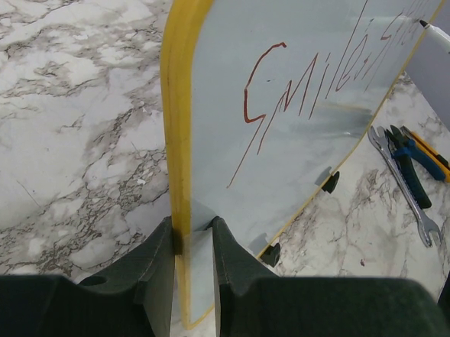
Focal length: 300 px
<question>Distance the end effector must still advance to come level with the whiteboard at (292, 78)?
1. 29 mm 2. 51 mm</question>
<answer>1.</answer>
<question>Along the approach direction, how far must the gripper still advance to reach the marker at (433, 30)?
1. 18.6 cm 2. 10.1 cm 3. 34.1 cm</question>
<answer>1.</answer>
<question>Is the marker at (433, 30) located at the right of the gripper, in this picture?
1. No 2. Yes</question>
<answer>2.</answer>
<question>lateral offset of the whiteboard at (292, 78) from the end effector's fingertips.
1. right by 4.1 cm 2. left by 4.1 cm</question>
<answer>1.</answer>
